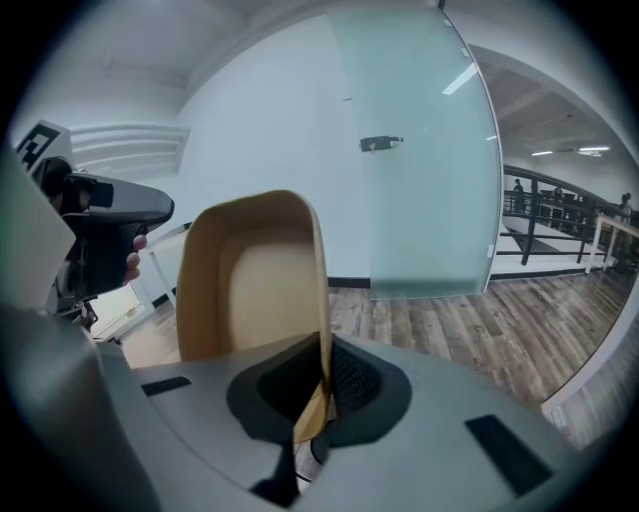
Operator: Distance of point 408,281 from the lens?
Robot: around 105.6 centimetres
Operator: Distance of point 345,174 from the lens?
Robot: around 101.9 centimetres
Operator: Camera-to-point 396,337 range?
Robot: around 79.0 centimetres
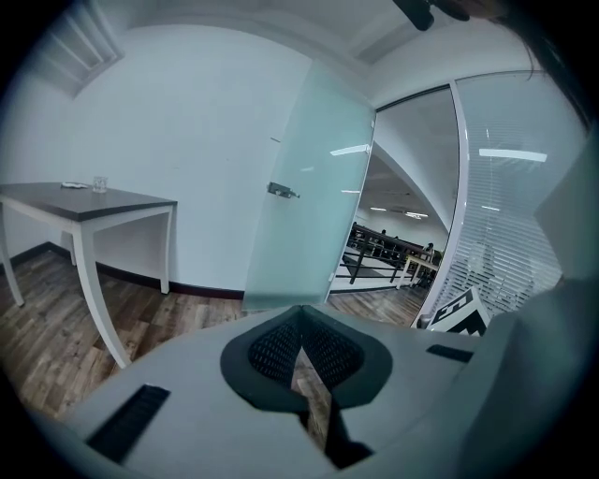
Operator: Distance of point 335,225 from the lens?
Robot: around 144.9 centimetres
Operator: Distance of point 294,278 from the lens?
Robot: around 137.4 centimetres
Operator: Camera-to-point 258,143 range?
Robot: around 101.2 centimetres
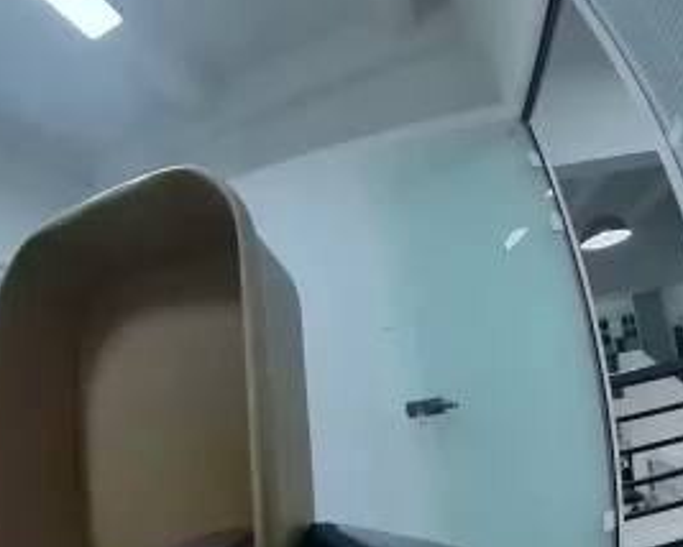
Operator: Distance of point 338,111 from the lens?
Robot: around 276.2 centimetres
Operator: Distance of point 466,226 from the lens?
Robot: around 208.9 centimetres
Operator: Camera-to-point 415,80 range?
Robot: around 270.6 centimetres
